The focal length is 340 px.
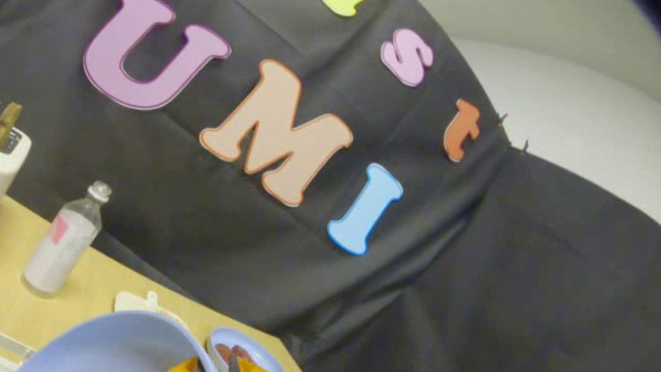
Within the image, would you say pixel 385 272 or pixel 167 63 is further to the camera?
pixel 385 272

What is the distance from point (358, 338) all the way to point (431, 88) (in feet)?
3.310

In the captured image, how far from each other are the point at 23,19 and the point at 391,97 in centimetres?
102.6

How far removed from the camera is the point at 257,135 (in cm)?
79.9

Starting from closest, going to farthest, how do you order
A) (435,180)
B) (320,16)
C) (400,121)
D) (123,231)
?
(123,231)
(320,16)
(400,121)
(435,180)

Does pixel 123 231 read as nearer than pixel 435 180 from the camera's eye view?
Yes

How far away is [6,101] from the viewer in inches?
18.41

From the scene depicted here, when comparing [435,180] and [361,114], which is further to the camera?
[435,180]

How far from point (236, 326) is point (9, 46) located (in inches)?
36.67

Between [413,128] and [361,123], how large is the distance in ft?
0.715

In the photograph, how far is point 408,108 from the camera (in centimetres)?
106.1

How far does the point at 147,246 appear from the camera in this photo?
700 mm

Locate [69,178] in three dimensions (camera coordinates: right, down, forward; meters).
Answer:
(-0.562, -0.037, 0.585)

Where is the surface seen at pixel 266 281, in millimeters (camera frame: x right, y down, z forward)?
(-161, 286, 851)

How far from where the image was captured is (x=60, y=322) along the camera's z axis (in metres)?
0.287

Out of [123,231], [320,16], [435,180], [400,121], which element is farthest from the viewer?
[435,180]

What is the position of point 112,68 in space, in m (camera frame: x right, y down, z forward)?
(-0.451, -0.325, 0.602)

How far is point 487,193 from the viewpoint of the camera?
1.314 m

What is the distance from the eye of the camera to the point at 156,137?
2.230 ft

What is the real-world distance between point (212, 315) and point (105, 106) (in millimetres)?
581

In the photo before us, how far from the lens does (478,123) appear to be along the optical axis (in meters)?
1.289

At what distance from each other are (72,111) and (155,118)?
0.639ft

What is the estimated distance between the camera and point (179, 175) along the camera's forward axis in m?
0.720
